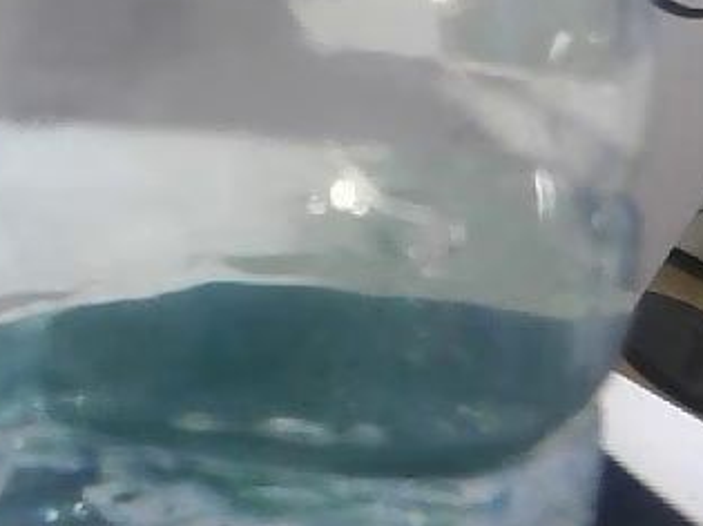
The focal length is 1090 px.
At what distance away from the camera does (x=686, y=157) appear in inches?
68.00

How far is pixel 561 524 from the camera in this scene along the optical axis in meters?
0.093

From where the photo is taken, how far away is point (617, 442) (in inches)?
27.63

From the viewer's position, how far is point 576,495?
9.4cm

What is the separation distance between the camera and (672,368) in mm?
2290

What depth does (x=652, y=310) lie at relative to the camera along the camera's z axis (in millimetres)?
2476
